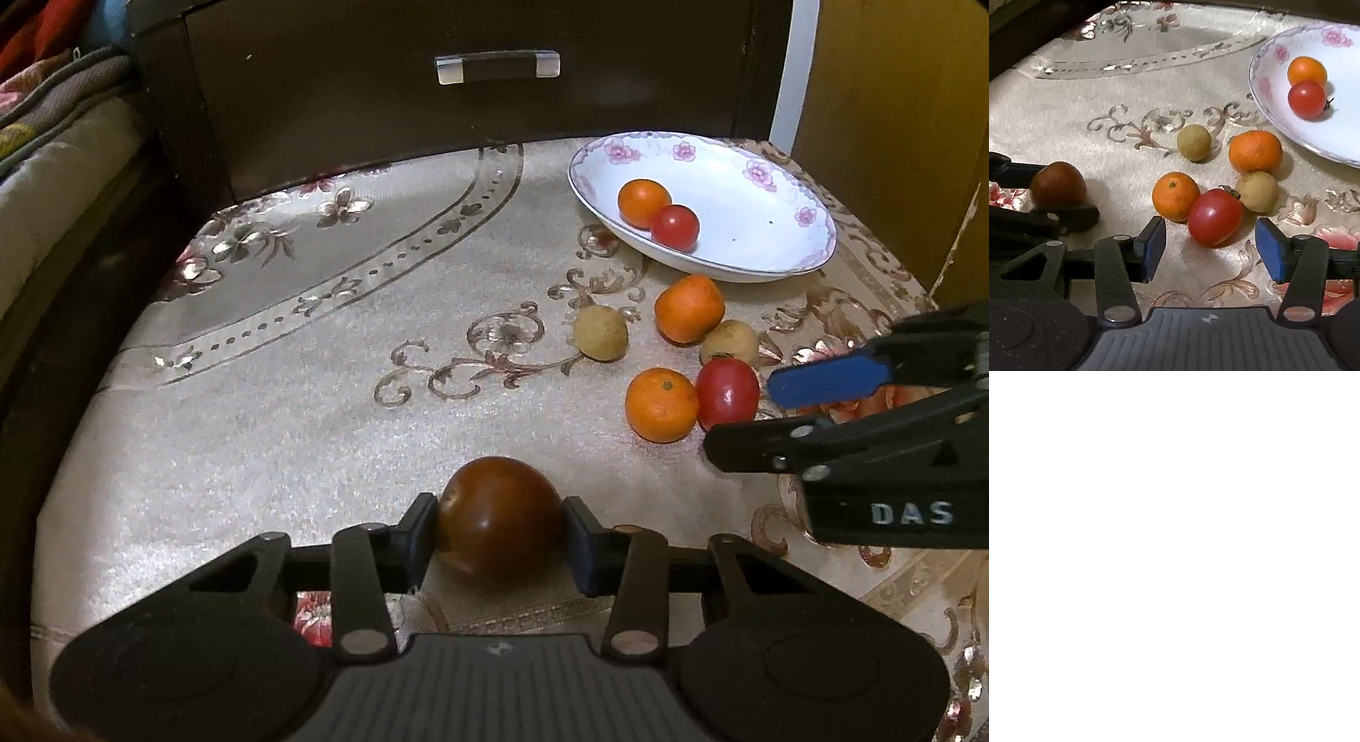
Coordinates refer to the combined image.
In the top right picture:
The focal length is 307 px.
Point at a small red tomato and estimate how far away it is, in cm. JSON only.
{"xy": [1307, 99], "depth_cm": 21.1}
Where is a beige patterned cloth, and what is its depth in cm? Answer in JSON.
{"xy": [1112, 89], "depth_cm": 28.5}
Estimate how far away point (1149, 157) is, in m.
0.23
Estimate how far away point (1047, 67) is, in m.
0.32
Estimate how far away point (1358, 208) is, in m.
0.18
